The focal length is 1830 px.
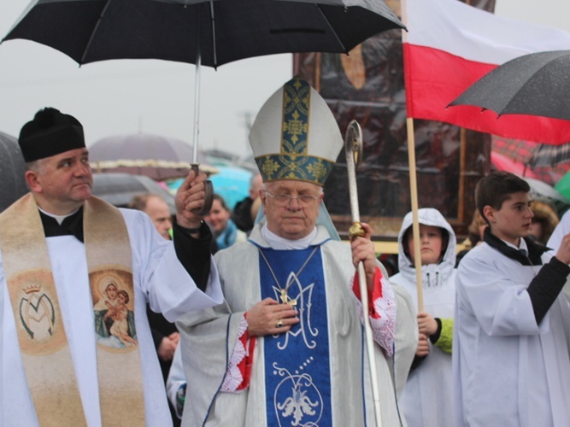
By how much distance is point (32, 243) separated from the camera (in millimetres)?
7840

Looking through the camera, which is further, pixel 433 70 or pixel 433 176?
pixel 433 176

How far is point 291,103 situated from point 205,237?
4.58ft

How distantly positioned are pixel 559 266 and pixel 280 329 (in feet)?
5.40

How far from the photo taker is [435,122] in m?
13.6

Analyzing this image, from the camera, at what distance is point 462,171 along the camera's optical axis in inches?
532

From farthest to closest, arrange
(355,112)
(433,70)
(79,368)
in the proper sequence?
(355,112) → (433,70) → (79,368)

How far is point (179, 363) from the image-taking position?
34.5ft

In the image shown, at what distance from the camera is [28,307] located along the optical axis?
768 centimetres

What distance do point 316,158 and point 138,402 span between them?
1.68m

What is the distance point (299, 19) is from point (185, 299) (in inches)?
65.7

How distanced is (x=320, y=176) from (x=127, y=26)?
3.80ft

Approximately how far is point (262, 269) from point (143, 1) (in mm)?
1402

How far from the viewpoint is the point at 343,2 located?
6.68 metres

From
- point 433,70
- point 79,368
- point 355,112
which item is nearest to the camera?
point 79,368

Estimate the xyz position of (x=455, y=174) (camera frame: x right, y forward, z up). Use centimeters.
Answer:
(126, 1350, 29)

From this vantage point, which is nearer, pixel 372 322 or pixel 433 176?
pixel 372 322

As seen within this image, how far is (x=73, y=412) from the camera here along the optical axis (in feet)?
24.7

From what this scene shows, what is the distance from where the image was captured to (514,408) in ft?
31.9

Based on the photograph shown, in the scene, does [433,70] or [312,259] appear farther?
[433,70]

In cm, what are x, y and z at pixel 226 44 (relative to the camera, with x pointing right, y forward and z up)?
(-28, 879, 81)

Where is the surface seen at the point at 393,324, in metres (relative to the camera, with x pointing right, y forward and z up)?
(0.48, 8.14, -0.49)

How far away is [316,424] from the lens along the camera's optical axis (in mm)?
8283
